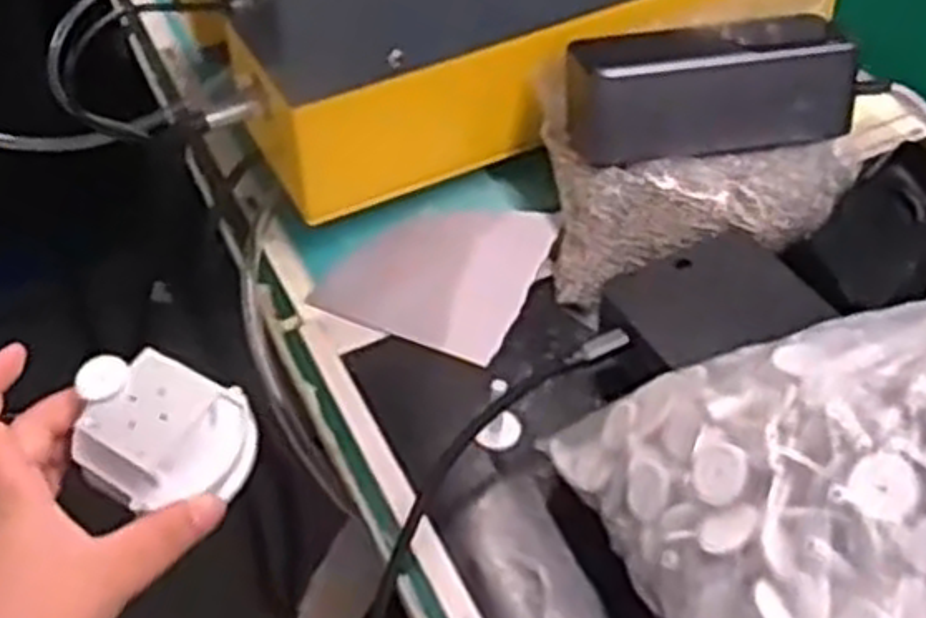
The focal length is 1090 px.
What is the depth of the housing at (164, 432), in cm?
44.1
